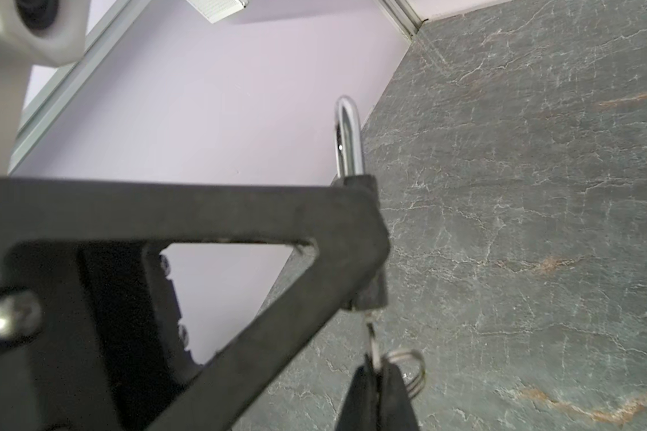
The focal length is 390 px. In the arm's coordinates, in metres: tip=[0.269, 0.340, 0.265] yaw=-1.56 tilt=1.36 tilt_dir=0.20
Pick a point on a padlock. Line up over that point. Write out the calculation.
Padlock: pixel (369, 297)
Spot straight below the gripper: (370, 387)
Error right in the picture ≈ 0.015 m
Error up in the picture ≈ 0.010 m
Picture right, in the arm's axes = (cos(yaw), sin(yaw)) = (cos(-1.56), sin(-1.56)) = (0.011, -1.000)
Picture up, in the arm's axes = (-sin(yaw), cos(yaw)) = (1.000, 0.011)
Move = error right * picture right + error up * picture up = 0.015 * (0.011, -1.000) + 0.010 * (1.000, 0.011) = (0.010, -0.015) m
Target = tip + move = (0.269, 0.340) + (0.010, -0.015) = (0.279, 0.325) m
Length of the move = sqrt(0.010^2 + (-0.015)^2) = 0.018 m
Already lined up (within 0.02 m)? 0.018 < 0.02, so yes
